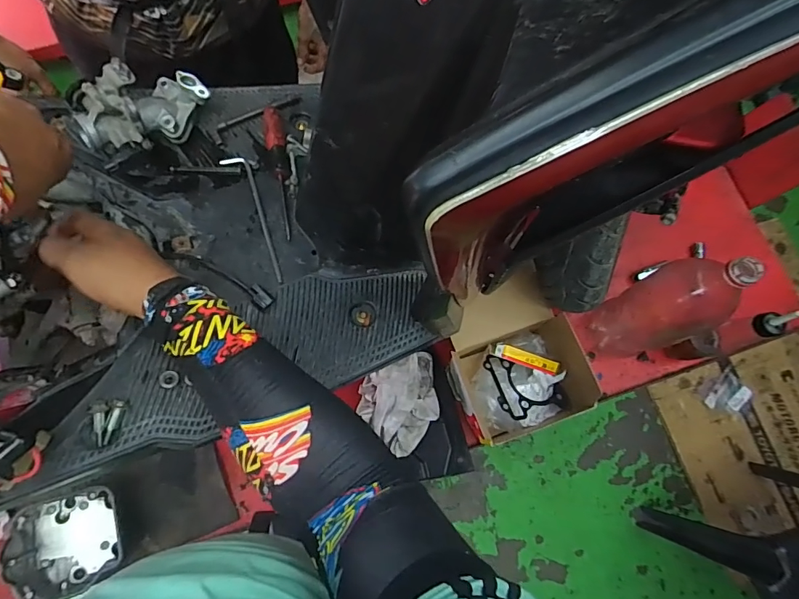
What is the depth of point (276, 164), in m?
0.503
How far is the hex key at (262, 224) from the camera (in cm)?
50.8
